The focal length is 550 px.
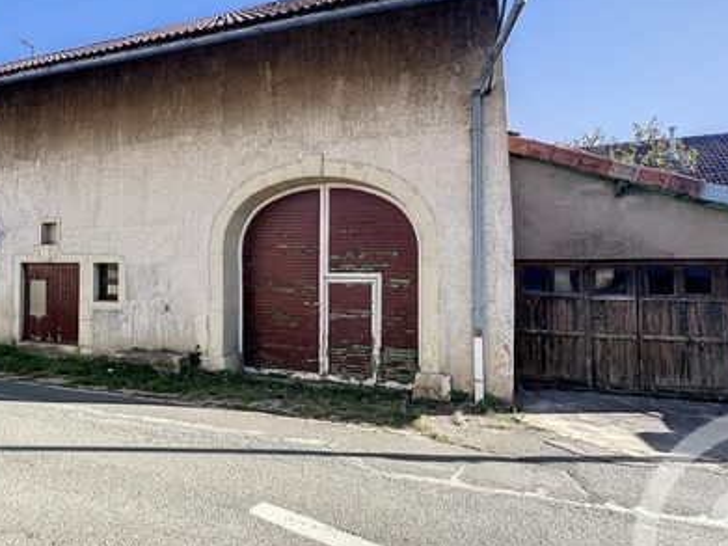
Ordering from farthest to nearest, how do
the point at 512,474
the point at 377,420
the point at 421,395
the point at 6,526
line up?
the point at 421,395
the point at 377,420
the point at 512,474
the point at 6,526

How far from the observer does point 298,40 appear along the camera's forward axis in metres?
8.43

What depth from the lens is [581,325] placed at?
28.8 feet

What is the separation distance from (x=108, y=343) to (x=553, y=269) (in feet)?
24.6

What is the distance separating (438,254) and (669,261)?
326 cm

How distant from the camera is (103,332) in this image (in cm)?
942

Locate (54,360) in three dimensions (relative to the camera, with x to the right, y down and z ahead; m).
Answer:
(-5.37, 1.53, 8.95)

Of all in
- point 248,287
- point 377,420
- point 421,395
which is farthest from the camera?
point 248,287

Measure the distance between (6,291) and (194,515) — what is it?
363 inches

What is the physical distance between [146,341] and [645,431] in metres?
7.17

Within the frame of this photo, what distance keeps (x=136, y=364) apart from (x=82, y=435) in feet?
12.2

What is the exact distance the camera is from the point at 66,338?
990cm

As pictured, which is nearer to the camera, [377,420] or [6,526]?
[6,526]

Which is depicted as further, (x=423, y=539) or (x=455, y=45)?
(x=455, y=45)

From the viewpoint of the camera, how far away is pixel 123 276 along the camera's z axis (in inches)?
364

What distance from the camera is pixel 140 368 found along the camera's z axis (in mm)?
8460

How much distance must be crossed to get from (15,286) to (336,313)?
670 centimetres

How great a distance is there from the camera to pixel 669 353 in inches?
337

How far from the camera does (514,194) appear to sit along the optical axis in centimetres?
880

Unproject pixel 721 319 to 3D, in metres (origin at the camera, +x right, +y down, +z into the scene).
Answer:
(4.72, 0.61, 8.43)

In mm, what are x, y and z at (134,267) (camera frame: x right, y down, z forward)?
(-4013, -98, 9182)

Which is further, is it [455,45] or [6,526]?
[455,45]

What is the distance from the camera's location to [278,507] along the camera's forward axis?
367 cm
